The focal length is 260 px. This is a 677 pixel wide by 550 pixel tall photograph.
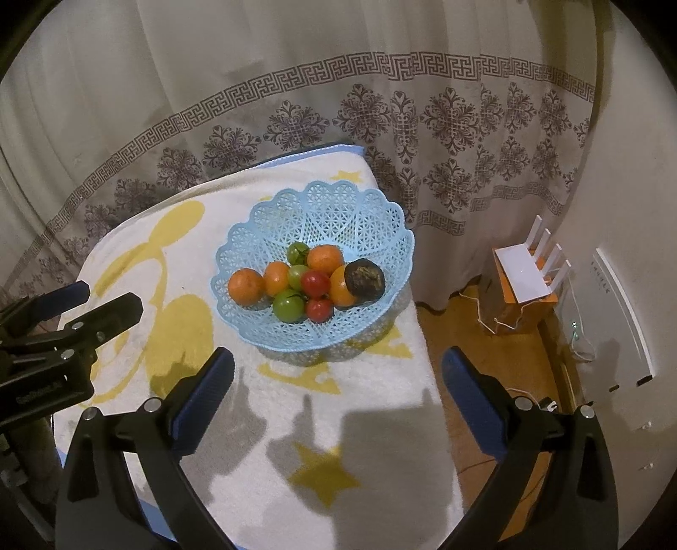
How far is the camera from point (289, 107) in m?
0.445

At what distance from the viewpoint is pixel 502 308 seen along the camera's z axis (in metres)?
0.735

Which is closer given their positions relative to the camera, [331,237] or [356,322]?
[356,322]

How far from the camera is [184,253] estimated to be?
38.9cm

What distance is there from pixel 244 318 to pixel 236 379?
6.6cm

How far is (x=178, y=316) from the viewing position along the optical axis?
0.315m

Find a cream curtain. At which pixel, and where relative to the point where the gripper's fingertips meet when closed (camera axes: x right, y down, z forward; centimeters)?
(339, 106), offset (0.6, -38.4, 31.8)

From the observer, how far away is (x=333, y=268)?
0.271 meters

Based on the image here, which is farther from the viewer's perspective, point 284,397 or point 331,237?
point 331,237

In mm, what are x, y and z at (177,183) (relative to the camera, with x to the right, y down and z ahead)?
(-407, -243, 553)

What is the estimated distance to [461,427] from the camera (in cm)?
71.4

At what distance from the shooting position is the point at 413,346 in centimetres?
23.1

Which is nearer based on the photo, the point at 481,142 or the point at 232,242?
the point at 232,242

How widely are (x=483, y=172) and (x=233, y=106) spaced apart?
614mm

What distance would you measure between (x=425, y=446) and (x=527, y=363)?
35.73 inches

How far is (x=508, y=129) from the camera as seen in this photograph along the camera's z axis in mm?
486

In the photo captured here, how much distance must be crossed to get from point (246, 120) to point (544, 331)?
1.210m

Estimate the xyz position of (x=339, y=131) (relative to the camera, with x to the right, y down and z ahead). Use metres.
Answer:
(0.008, -0.314, 0.499)

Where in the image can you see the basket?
(313, 334)

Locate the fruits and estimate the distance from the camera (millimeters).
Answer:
[305,284], 246 millimeters
